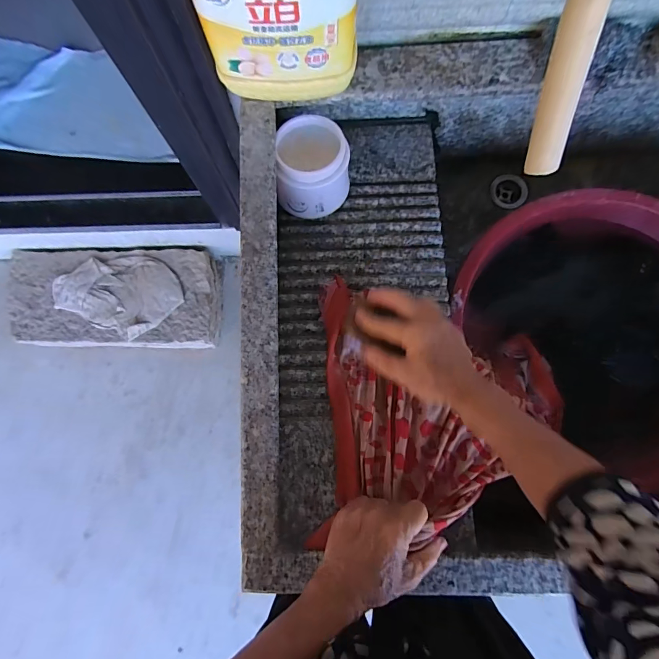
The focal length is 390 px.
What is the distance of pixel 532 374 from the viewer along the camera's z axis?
1.747ft

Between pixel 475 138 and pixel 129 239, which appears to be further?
pixel 129 239

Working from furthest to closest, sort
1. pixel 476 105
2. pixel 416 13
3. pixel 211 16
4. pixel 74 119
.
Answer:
pixel 74 119 → pixel 476 105 → pixel 416 13 → pixel 211 16

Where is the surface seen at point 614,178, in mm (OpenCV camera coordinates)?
(451, -238, 653)

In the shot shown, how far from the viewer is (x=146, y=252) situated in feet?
3.569

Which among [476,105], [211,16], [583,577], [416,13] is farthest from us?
[476,105]

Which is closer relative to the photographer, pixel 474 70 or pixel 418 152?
pixel 474 70

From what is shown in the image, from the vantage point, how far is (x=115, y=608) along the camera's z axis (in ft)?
3.525

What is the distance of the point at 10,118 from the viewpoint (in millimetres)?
1006

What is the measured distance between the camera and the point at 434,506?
15.71 inches

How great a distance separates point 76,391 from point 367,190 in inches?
43.12

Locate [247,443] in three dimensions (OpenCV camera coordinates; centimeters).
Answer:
(-8.6, 11.9, 39.2)

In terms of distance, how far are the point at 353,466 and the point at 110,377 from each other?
1015 mm

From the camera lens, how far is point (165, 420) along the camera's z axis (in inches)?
45.19

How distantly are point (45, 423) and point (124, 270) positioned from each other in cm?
55.4

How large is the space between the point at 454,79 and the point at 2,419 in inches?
57.62

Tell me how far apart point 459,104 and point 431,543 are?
21.38 inches

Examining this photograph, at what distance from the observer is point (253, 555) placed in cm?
37.5

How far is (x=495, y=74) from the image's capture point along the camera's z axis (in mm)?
460

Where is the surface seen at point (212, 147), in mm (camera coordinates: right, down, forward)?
(-187, -287, 619)

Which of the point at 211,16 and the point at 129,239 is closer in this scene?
the point at 211,16

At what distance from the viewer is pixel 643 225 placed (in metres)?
0.545

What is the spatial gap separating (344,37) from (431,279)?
26.7 centimetres
